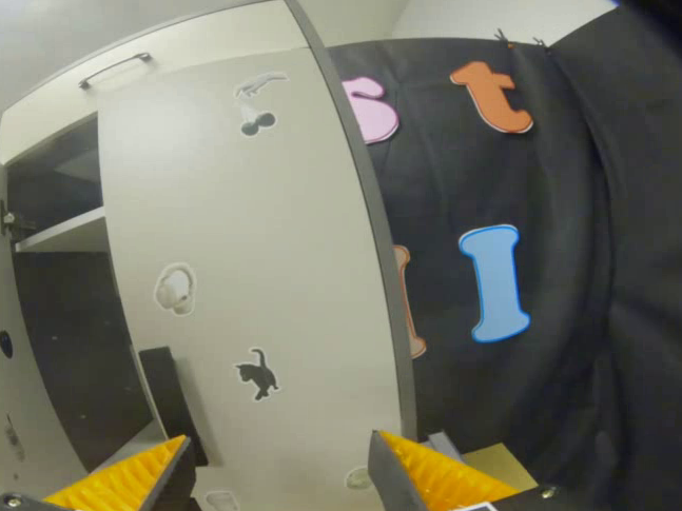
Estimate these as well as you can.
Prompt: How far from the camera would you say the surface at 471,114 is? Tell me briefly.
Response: Its depth is about 72.0 cm.

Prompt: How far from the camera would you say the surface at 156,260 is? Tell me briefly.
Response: Its depth is about 30.0 cm.

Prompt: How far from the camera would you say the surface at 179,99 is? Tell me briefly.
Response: Its depth is about 31.1 cm.

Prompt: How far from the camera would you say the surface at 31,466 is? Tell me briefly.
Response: Its depth is about 22.4 cm.

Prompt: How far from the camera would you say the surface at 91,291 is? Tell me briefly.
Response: Its depth is about 51.6 cm.

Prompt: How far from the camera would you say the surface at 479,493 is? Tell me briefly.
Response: Its depth is about 7.6 cm.

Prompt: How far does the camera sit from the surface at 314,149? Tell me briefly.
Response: The depth is 31.5 cm.

